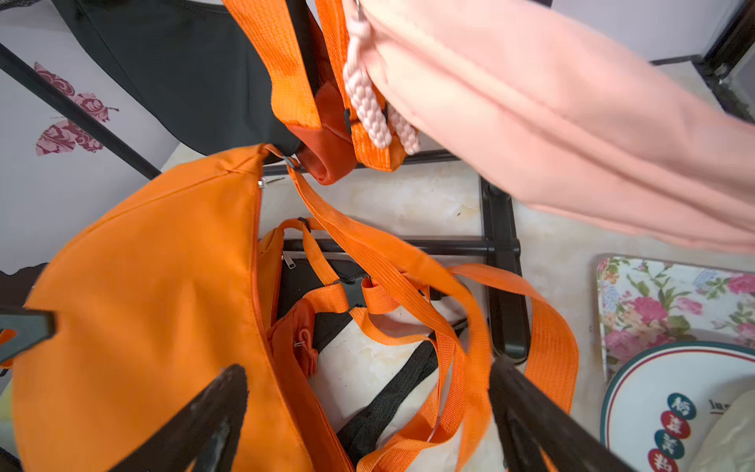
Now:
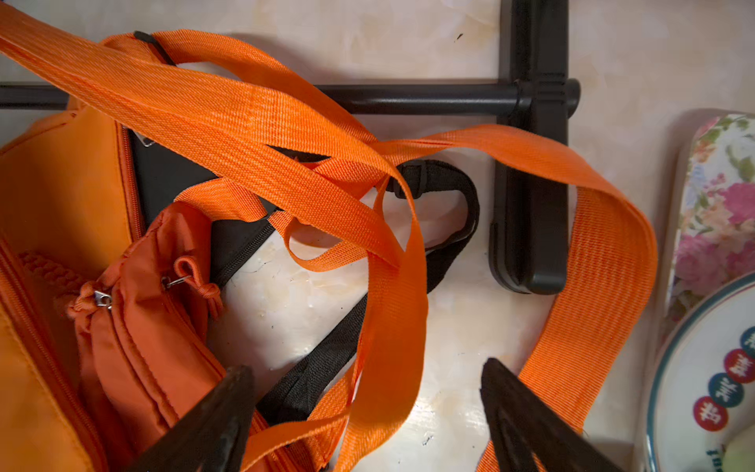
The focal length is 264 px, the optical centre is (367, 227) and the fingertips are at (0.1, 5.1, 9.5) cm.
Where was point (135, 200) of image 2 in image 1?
[277, 296]
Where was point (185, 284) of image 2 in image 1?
[301, 347]
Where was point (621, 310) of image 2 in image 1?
[565, 370]
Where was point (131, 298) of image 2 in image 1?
[277, 350]
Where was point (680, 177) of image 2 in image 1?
[596, 291]
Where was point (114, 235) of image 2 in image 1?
[266, 314]
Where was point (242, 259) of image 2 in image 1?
[331, 337]
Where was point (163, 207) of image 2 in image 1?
[296, 300]
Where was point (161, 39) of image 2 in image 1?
[308, 221]
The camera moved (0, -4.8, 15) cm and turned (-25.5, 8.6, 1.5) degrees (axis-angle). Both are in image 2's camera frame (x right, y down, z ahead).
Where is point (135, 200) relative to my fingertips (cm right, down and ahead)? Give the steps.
Match in image 1: (277, 296)
Lens distortion: small
With the camera's turn undone = (277, 296) rotated by (25.5, -8.6, -1.5) degrees = (232, 180)
Shift in x = 232 - 135 = 97 px
Pixels from centre = 232 - 367 = -135 px
Depth = (focal length * move right - pixels from centre * move ahead) / shift = (264 * 0 - (-135) * 15) / 97 = (0 - (-2025)) / 97 = 2025 / 97 = 20.9 cm
Right of the camera = (x - centre x) * depth / focal length = (135 - 367) * 20.9 / 264 = -18.4 cm
Down from the camera = (y - centre y) * depth / focal length = (200 - 227) * 20.9 / 264 = -2.1 cm
From the fingertips = (right, down, depth) - fingertips = (-18.4, -2.1, 20.9) - (0.1, 5.1, 9.5) = (-18.5, -7.2, 11.4) cm
If I closed now, would that point be between the fingertips? no
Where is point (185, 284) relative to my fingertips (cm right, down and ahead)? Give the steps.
Match in image 1: (301, 347)
Lens distortion: small
With the camera's turn undone = (301, 347) rotated by (25.5, -8.6, -1.5) degrees = (266, 226)
Shift in x = 266 - 185 = 81 px
Pixels from centre = 266 - 367 = -101 px
Depth = (focal length * move right - pixels from centre * move ahead) / shift = (264 * 0 - (-101) * 15) / 81 = (0 - (-1515)) / 81 = 1515 / 81 = 18.7 cm
Right of the camera ~ -12.9 cm
Down from the camera ~ 3.8 cm
From the fingertips = (right, down, depth) - fingertips = (-12.9, 3.8, 18.7) - (0.1, 5.1, 9.5) = (-13.0, -1.3, 9.2) cm
If I closed now, would that point be between the fingertips? no
